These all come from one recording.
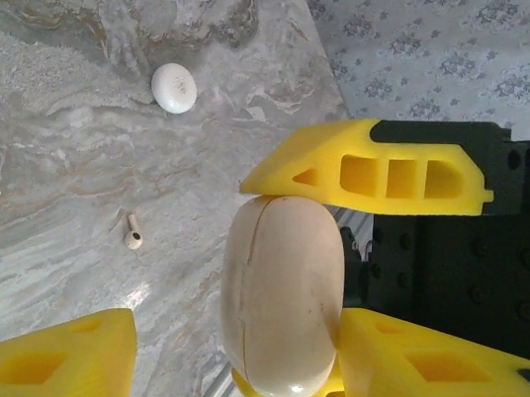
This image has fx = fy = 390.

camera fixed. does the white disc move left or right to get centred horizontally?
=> right
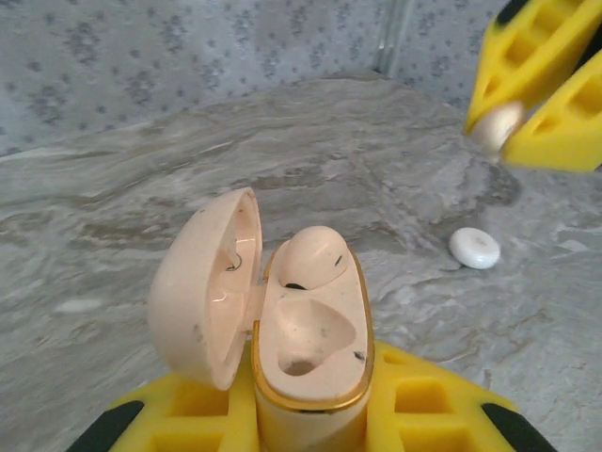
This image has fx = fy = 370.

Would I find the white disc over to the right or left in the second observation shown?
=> right
